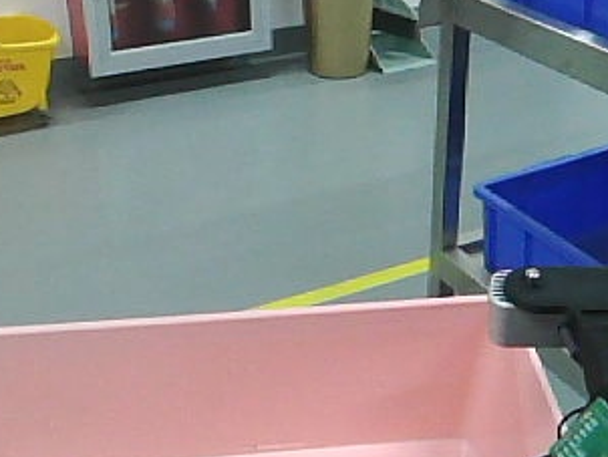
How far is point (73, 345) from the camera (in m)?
0.478
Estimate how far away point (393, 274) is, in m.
2.495
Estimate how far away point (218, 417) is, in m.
0.522
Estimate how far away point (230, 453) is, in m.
0.536
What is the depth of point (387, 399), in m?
0.534
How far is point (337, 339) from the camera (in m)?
0.505
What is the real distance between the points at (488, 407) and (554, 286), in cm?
17.0
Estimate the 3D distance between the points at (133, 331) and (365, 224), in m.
2.226
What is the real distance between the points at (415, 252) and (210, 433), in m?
2.162
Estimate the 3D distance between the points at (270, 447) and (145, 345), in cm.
10.1
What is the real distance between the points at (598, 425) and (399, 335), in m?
0.201
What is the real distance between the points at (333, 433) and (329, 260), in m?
1.916
